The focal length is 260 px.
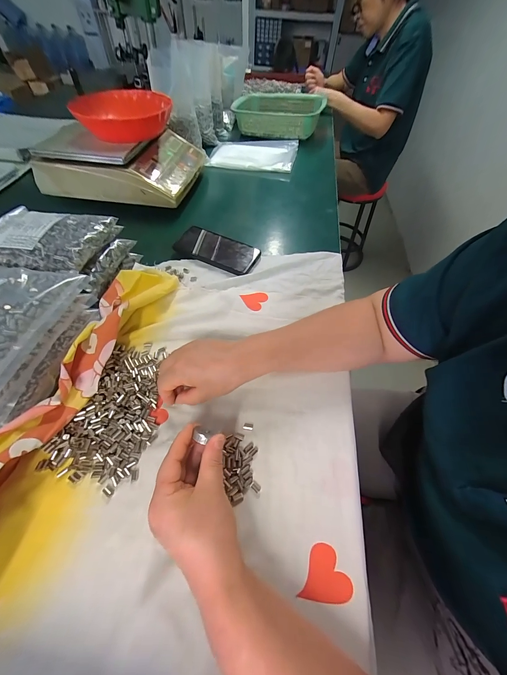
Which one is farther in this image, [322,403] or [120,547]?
[322,403]

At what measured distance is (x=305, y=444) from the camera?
1.019 ft

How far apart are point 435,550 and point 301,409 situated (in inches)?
7.84

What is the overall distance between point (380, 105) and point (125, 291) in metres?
1.144

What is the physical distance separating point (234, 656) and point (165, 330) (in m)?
0.335

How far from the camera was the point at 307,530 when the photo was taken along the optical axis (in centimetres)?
26.1

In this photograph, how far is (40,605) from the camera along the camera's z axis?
0.227 m

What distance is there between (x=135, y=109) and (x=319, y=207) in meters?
0.502

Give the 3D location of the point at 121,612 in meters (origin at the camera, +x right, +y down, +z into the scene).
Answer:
(-0.112, 0.235, 0.225)

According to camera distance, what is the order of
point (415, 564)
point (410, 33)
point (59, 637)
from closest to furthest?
point (59, 637)
point (415, 564)
point (410, 33)

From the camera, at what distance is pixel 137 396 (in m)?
0.334

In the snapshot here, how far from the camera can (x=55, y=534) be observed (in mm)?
256

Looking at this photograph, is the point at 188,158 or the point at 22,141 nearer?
the point at 188,158

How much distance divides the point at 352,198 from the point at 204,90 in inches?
32.37

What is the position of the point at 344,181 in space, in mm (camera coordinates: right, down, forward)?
(413, -705, 1191)

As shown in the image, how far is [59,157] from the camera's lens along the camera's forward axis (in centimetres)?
53.7

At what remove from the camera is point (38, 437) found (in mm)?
275

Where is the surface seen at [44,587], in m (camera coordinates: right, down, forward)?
(-0.186, 0.222, 0.234)

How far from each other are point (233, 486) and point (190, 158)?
74.4 cm

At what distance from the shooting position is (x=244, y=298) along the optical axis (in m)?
0.443

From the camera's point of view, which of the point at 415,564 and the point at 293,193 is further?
the point at 293,193

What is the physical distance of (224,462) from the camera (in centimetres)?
29.4

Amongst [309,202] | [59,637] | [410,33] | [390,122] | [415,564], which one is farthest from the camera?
[390,122]
